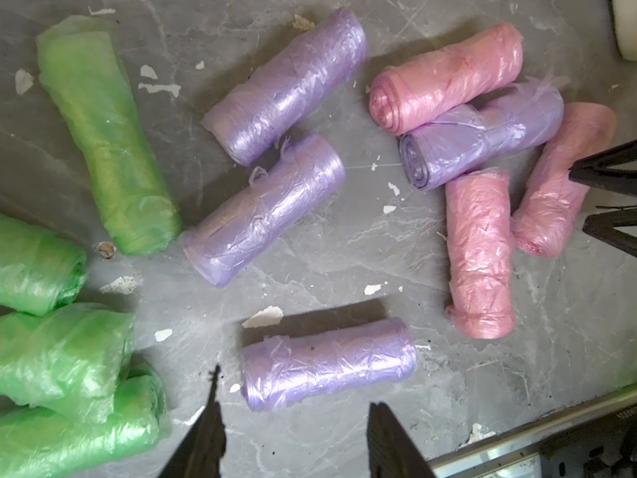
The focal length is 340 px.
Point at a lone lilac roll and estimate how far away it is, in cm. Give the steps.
Location: (329, 361)
Edges: (241, 381), (413, 339)
Size in pixels = sqrt((413 - 241)^2 + (381 - 339)^2) = 177 px
Real size ≈ 10.6 cm
Depth = focal length * real size / size in pixels = 340 * 10.6 / 177 = 20.4 cm
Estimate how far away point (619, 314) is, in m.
0.29
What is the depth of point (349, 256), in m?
0.23
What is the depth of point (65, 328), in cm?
16.9
